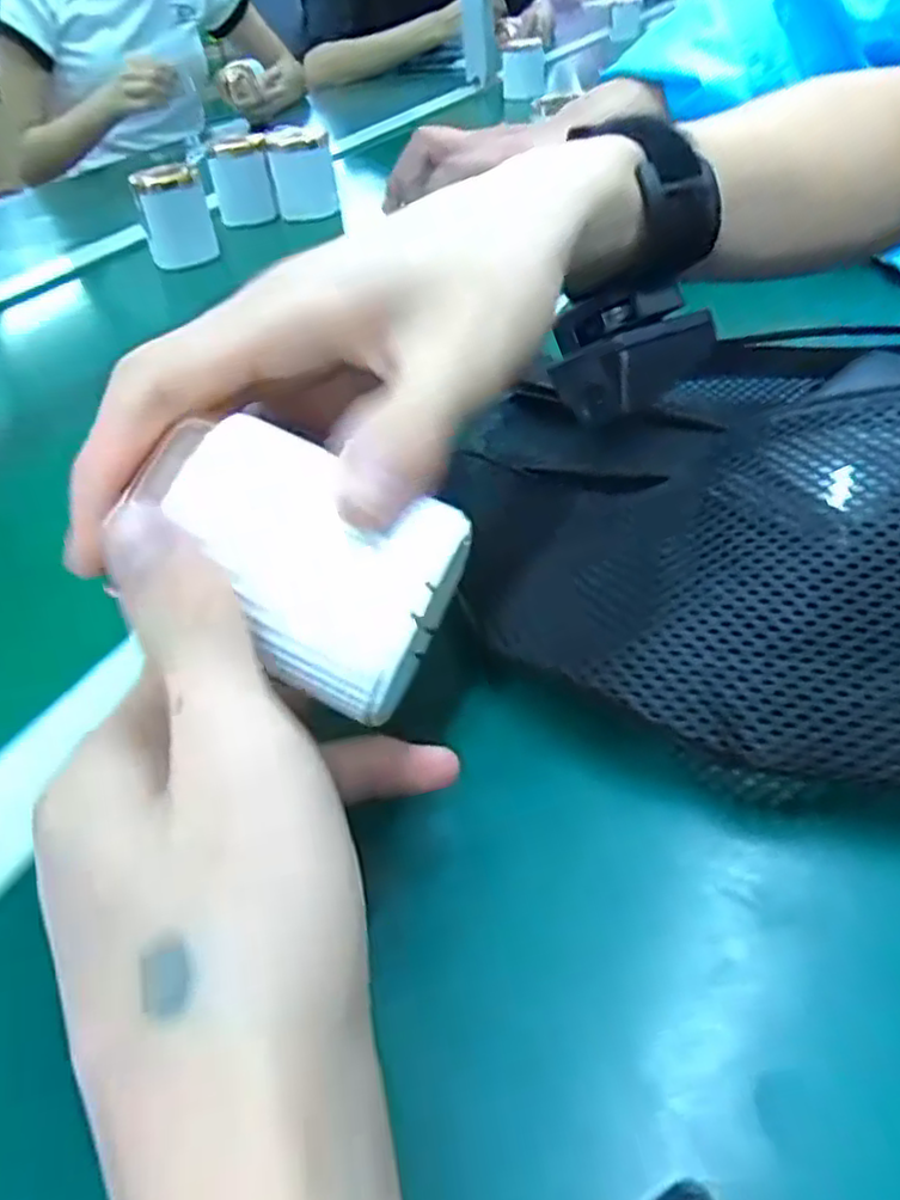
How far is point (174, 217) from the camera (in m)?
0.654
